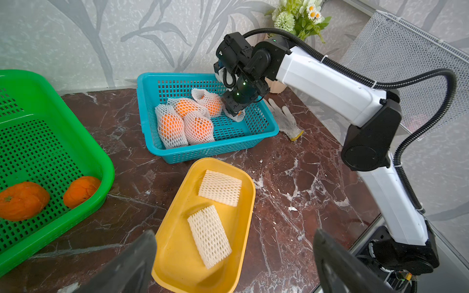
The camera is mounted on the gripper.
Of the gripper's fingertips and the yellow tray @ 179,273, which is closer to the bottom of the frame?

the yellow tray @ 179,273

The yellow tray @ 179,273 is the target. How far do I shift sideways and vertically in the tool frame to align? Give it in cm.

10.4 cm left and 26.3 cm down

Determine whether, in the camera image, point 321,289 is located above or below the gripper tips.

below

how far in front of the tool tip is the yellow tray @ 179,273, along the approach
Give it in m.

0.118 m

